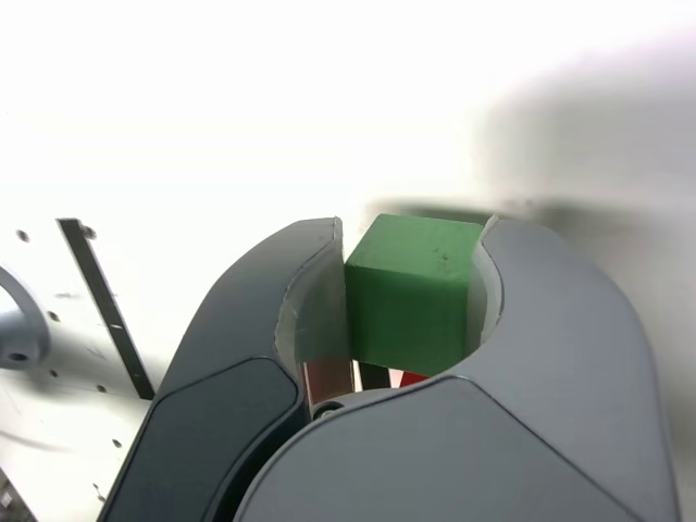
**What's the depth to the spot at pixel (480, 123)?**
Depth: 16.6 centimeters.

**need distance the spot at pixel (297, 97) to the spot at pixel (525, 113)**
Best guess: 9.4 centimeters.

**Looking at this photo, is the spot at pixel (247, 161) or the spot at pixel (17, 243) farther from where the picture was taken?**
The spot at pixel (17, 243).

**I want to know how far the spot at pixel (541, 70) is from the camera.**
Roughly 15.2 centimeters from the viewpoint.

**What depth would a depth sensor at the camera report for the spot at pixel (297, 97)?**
It's roughly 18.5 centimeters from the lens.

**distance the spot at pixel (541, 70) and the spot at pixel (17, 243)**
Around 33.7 centimeters, point to point.

